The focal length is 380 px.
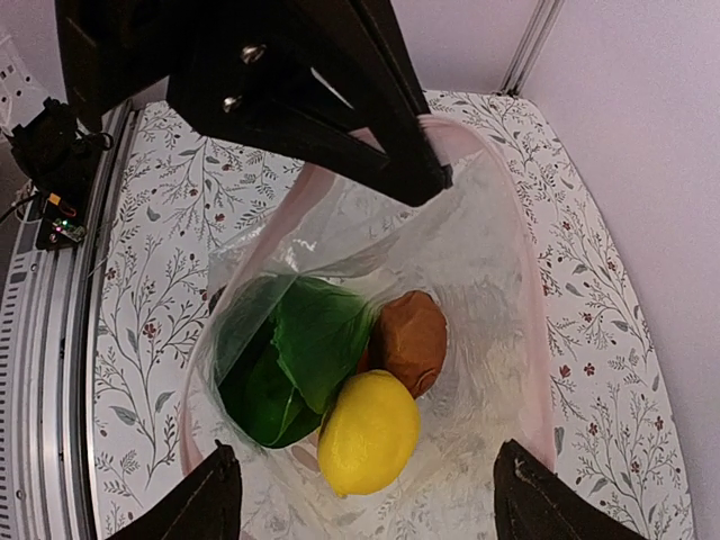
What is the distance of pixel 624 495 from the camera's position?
0.33 m

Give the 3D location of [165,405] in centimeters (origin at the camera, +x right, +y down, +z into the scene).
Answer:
(-19.3, 13.6, 32.7)

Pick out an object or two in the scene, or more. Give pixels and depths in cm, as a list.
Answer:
- yellow lemon (369,432): 20.9 cm
- leafy green vegetable (287,356): 17.1 cm

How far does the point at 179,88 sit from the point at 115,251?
0.39 meters

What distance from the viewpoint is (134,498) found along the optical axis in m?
0.28

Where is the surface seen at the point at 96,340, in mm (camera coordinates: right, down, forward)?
(-289, 79, 342)

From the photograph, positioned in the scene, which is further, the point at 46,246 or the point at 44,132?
the point at 46,246

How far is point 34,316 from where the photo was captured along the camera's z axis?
338 mm

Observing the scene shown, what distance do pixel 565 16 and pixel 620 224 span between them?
37.0 centimetres

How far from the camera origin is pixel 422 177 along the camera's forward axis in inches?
4.03

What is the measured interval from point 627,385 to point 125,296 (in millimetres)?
618

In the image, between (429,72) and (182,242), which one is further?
(429,72)

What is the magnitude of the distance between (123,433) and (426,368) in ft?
0.99

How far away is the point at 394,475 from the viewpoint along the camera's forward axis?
0.694ft

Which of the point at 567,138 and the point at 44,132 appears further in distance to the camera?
the point at 567,138

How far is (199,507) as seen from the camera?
0.218 ft

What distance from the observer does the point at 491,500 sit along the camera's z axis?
32.1cm

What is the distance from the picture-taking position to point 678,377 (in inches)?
15.39
